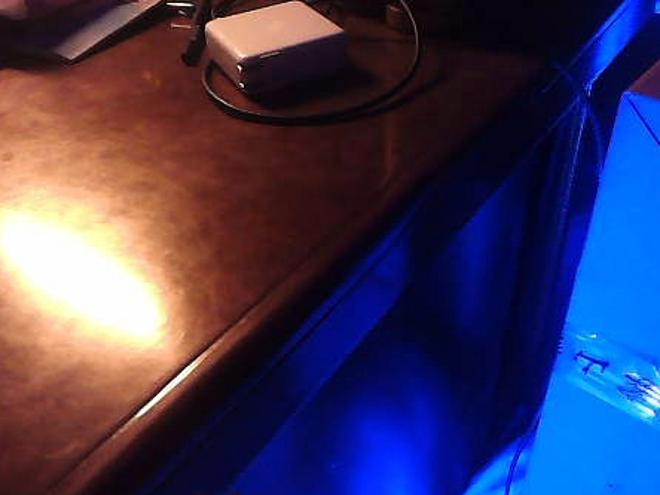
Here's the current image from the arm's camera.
<question>If I'm looking through this camera, how far away is the spot at pixel [268, 305]? Use inches.</question>
<answer>11.2 inches</answer>
<question>Find the real distance, not the image one, between the spot at pixel [31, 185] and the spot at pixel [195, 78]. Use inches.</question>
<answer>6.3 inches</answer>
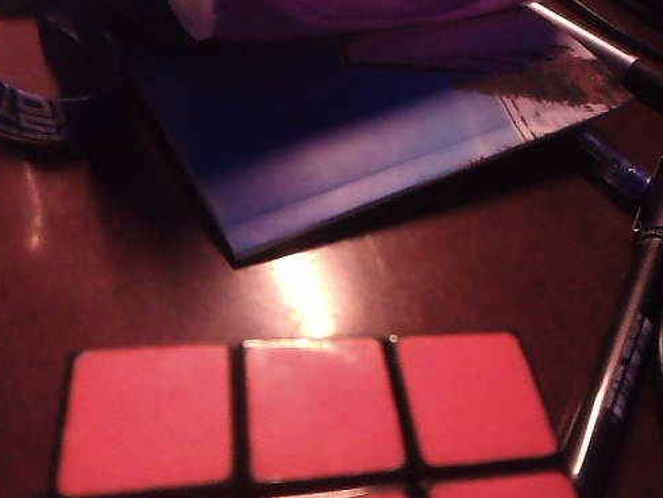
<question>If I'm looking through this camera, how far away is the spot at pixel [345, 489]? Use inches.</question>
<answer>2.7 inches</answer>
<question>Find the real distance, not the image one, between the spot at pixel [255, 479] and the blue notebook at [350, 139]. Use inches.</question>
<answer>5.3 inches</answer>
